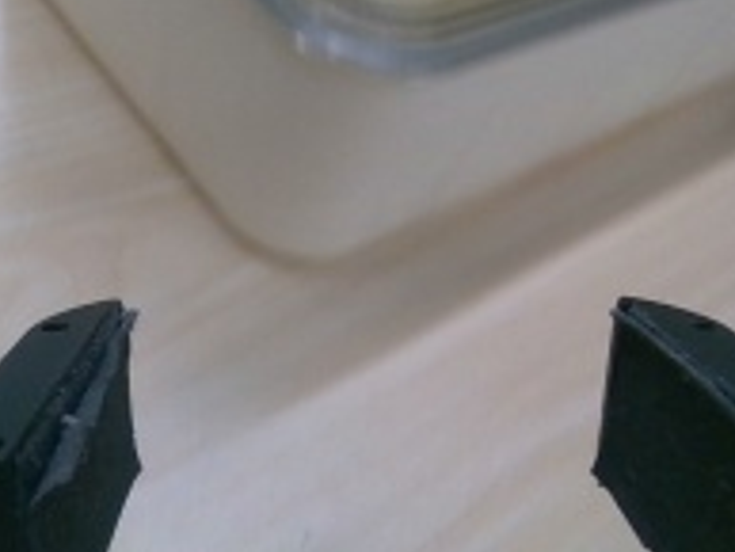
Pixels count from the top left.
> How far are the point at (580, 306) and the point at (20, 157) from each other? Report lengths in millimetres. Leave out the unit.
168
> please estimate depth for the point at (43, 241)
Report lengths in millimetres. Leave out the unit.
211
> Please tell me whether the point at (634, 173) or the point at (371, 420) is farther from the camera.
point at (634, 173)
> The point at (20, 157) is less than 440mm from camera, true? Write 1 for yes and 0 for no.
1
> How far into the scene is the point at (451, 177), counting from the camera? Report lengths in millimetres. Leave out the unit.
235
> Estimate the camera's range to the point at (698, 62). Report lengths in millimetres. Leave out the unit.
301
